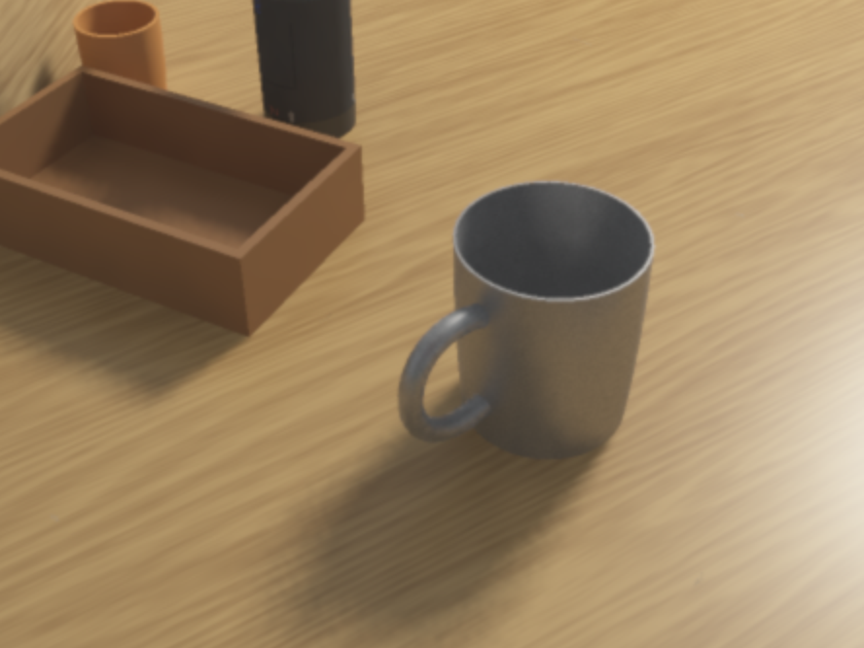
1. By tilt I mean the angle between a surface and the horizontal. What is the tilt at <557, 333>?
around 89 deg
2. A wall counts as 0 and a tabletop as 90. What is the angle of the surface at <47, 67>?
around 0 deg
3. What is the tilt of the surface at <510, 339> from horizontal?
around 89 deg
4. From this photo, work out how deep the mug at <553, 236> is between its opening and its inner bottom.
around 0.08 metres
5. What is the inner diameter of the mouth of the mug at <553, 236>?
around 0.08 metres
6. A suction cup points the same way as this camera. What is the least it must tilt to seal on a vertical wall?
around 41 deg
